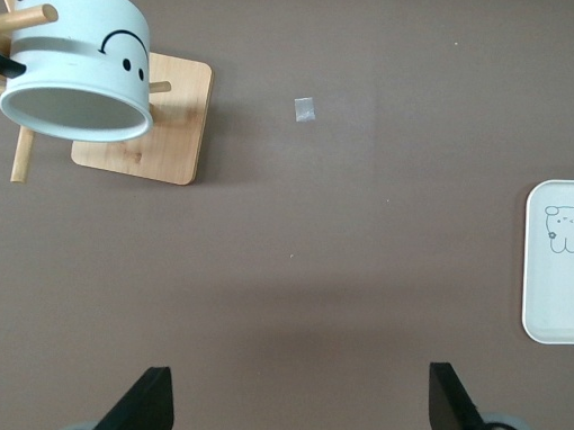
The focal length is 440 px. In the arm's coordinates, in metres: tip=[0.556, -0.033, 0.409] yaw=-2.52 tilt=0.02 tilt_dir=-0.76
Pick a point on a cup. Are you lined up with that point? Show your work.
Cup: pixel (75, 70)
Going straight down, the gripper lands at: (325, 236)
Error right in the image: about -0.152 m
Error up in the image: about 0.148 m
Image right, in the arm's axes = (cos(yaw), sin(yaw)) = (cos(-2.52), sin(-2.52)) = (-0.813, -0.582)
Image up, in the arm's axes = (-sin(yaw), cos(yaw)) = (0.582, -0.813)
Move = error right * image right + error up * image up = -0.152 * (-0.813, -0.582) + 0.148 * (0.582, -0.813) = (0.210, -0.032) m
Target = tip + move = (0.556, -0.033) + (0.210, -0.032) = (0.766, -0.065) m
Distance to move = sqrt(0.210^2 + (-0.032)^2) = 0.212 m
Lined up (within 0.02 m)? 0.212 >= 0.02, so no
